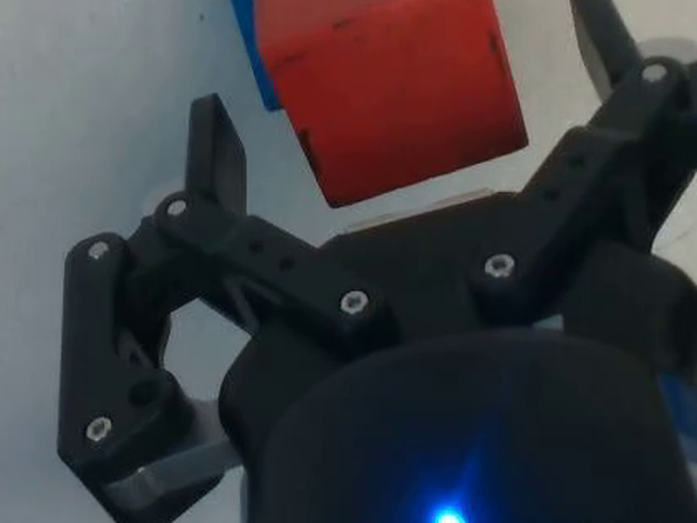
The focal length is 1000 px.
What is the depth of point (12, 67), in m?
0.324
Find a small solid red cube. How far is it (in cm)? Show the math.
Pixel: (426, 90)
Endpoints: (275, 84), (494, 11)
Apparent size = √((494 - 275)² + (84 - 11)²) = 231 px
Physical size ≈ 4.4 cm
Depth = focal length × physical size / apparent size = 1000 × 4.4 / 231 = 19.0 cm
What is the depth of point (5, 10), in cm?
31.2
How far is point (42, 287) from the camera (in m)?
0.382
